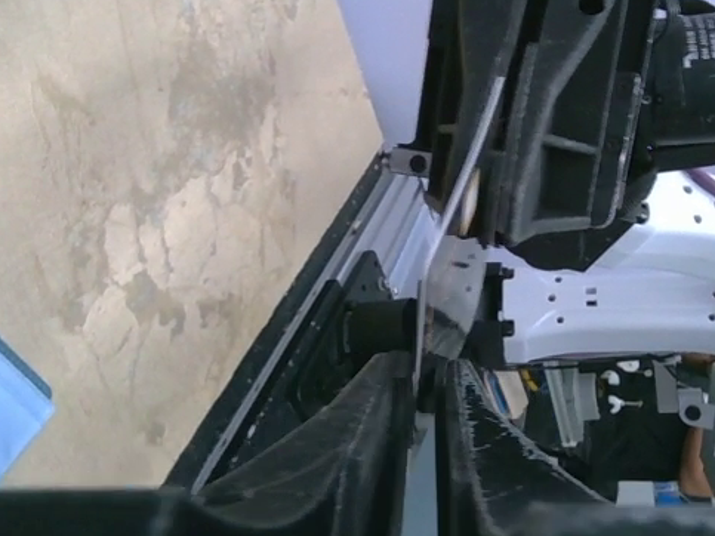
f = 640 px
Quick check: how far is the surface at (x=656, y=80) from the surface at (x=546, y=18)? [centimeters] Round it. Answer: Approximately 12 centimeters.
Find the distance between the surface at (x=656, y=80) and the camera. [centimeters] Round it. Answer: Around 25 centimeters.
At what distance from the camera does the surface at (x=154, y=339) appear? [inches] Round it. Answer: 15 inches or so.
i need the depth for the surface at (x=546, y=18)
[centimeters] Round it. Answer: That's 16 centimeters.
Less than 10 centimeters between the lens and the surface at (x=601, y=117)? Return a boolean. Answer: False
